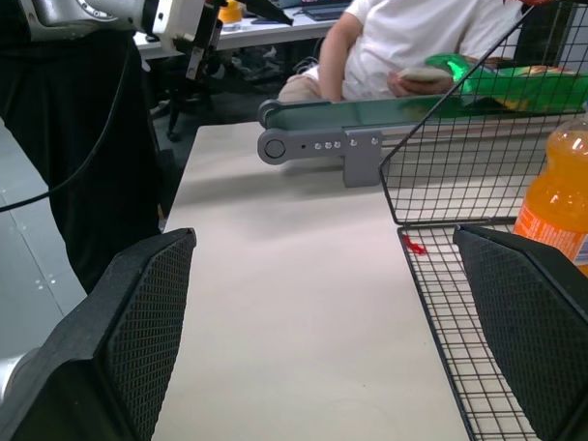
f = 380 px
[INFO] farther from camera (the surface at column 426, row 82 vs the surface at column 333, row 413): the surface at column 426, row 82
[INFO] depth of the surface at column 349, row 335: 280 millimetres
[INFO] measured depth of the surface at column 236, row 238: 381 millimetres
[INFO] closer: the surface at column 581, row 333 or the surface at column 77, row 32: the surface at column 581, row 333
[INFO] the surface at column 397, row 51 depth: 905 millimetres
